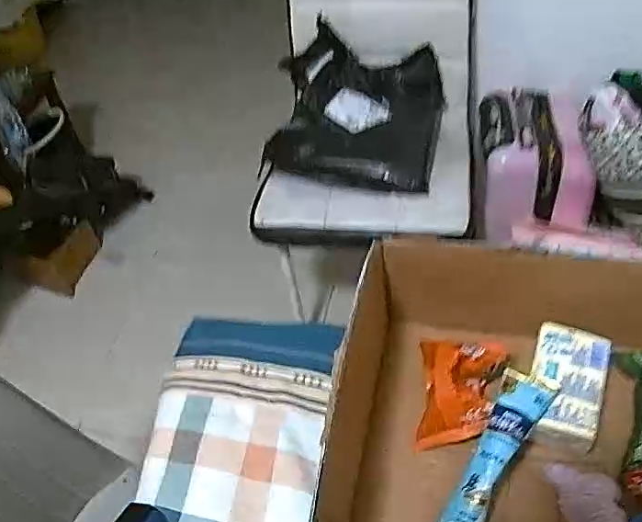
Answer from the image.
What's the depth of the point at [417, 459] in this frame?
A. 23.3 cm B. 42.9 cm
B
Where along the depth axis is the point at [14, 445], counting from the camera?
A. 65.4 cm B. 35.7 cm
A
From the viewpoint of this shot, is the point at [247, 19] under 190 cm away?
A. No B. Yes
A
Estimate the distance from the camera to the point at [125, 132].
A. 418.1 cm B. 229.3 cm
B
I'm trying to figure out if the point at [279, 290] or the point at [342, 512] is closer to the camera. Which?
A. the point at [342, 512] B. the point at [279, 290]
A
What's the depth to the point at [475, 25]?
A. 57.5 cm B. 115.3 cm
B
